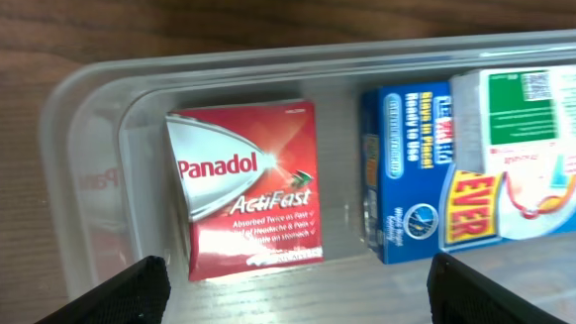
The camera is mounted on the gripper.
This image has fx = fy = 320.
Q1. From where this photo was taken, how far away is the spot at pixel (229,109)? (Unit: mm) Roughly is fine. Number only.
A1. 151

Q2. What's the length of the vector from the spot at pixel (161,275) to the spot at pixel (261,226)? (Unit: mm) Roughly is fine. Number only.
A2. 69

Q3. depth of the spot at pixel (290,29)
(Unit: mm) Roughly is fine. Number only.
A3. 183

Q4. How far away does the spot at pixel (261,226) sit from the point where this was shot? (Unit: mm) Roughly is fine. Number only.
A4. 158

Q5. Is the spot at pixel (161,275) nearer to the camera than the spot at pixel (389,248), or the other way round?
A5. spot at pixel (161,275)

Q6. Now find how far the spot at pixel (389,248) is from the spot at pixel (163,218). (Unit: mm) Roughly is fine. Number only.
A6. 132

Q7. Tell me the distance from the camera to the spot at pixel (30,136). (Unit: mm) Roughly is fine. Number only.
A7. 168

